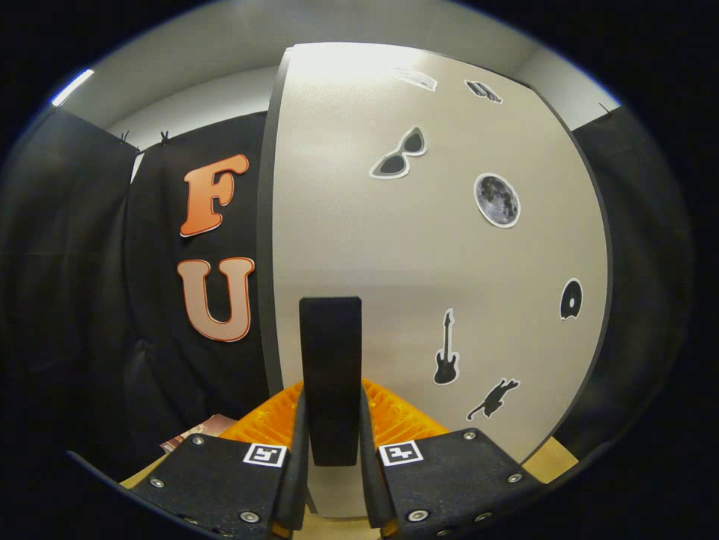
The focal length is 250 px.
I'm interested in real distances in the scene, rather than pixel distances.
Question: Please determine how far apart the spot at pixel [267, 422] and the spot at pixel [336, 229] are.
Answer: 0.150 m

Question: I need the actual distance from the spot at pixel [232, 247] to the spot at pixel [389, 172], not the on-screen one.
Answer: 0.623 m

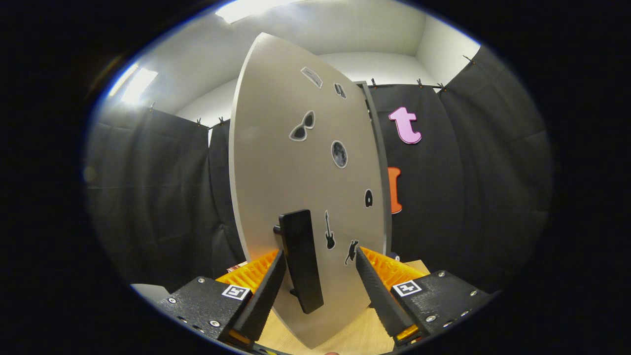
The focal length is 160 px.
Question: Please determine how far apart the spot at pixel [416, 206] and the spot at pixel [417, 252] are.
Answer: 0.345 m

Question: I need the actual distance from the spot at pixel [452, 239] to the spot at pixel [438, 209], not the on-screen one.
Answer: 0.282 m

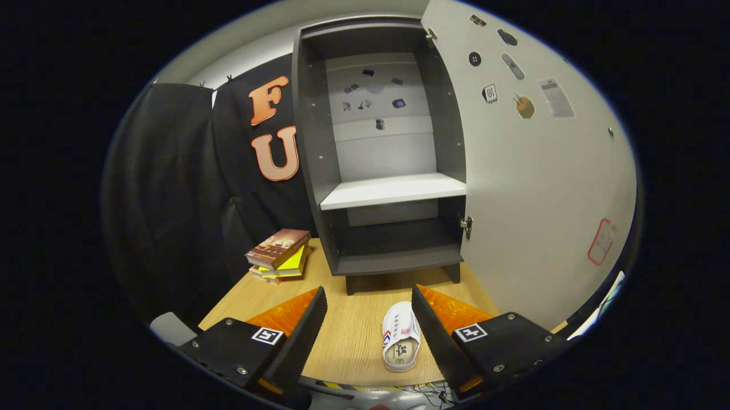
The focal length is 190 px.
Question: Please determine how far apart the spot at pixel [376, 265] and the spot at pixel [239, 206] are.
Answer: 0.892 m

Question: I need the actual distance from the spot at pixel [390, 302] to the spot at pixel [261, 89], not the on-screen one.
Answer: 1.234 m

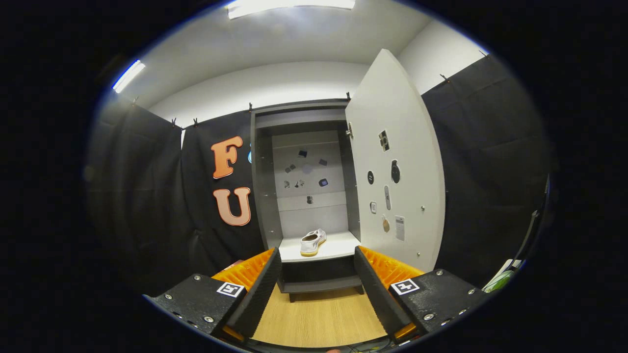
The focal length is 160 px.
Question: Please determine how far apart the spot at pixel [305, 290] and the spot at pixel [388, 100] are.
Answer: 0.745 m

Question: I need the actual distance from the spot at pixel [346, 280] to the spot at pixel [190, 174], not the on-screen one.
Answer: 1.256 m

